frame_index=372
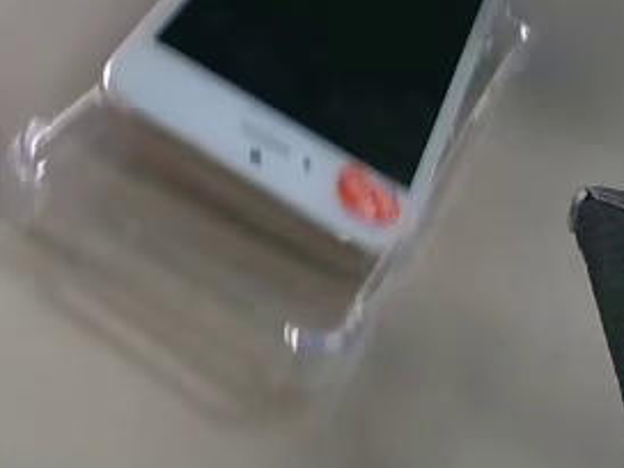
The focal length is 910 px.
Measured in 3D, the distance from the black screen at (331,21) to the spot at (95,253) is 7.4 centimeters.
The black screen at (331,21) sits 17.9 centimeters from the camera.
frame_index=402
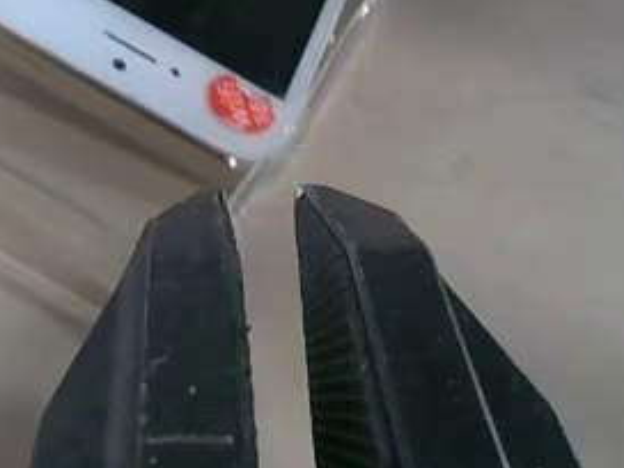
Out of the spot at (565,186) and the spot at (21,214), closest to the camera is the spot at (21,214).
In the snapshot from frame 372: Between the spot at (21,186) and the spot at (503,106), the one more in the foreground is the spot at (21,186).
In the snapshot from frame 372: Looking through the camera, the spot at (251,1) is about 17.3 centimeters away.
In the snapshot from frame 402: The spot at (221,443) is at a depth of 6.1 centimeters.
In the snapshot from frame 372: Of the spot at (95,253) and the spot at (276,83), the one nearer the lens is the spot at (95,253).
